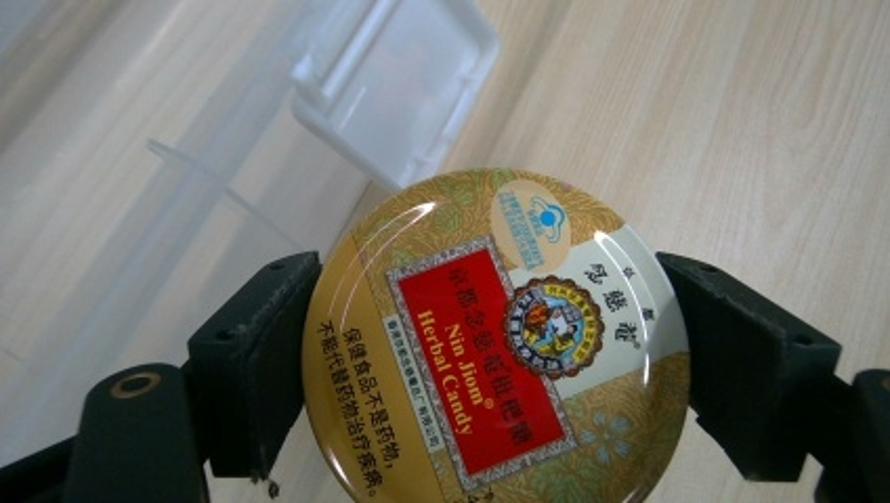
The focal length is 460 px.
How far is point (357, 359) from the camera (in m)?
0.075
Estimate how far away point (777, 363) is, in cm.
6.4
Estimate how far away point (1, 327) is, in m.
0.199
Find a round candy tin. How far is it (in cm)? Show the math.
Location: (496, 353)
Edges: (305, 335), (685, 335)
Apparent span = 685 − 305 = 380 px
True span ≈ 6.4 cm
Distance = focal length × true span / apparent span = 460 × 6.4 / 380 = 7.7 cm
